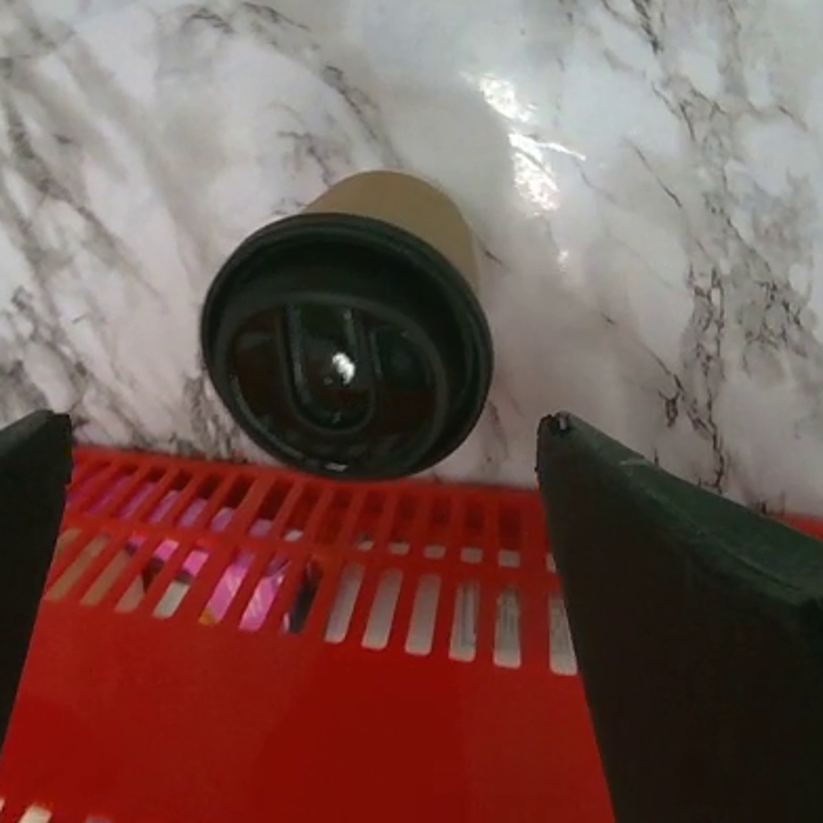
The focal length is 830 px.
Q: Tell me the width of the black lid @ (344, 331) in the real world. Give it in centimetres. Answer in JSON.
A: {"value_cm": 8.5}
